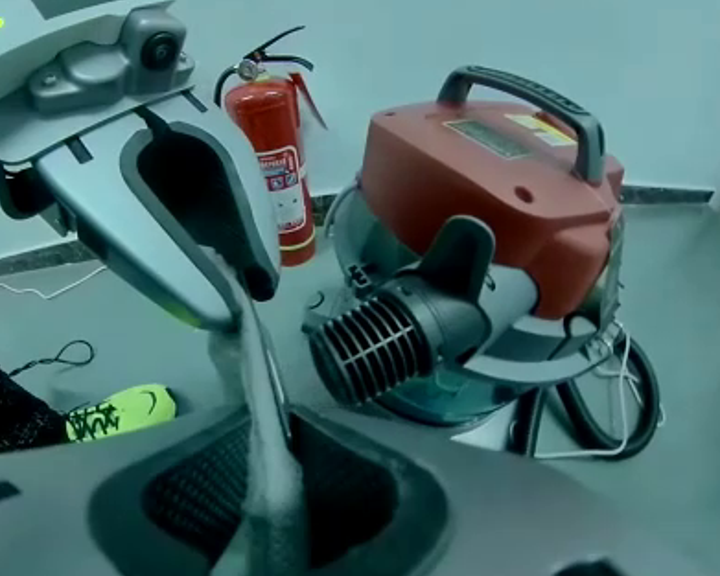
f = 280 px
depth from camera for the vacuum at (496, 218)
About 0.146 m

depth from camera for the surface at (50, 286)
About 0.525 m

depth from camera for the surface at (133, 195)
About 0.071 m

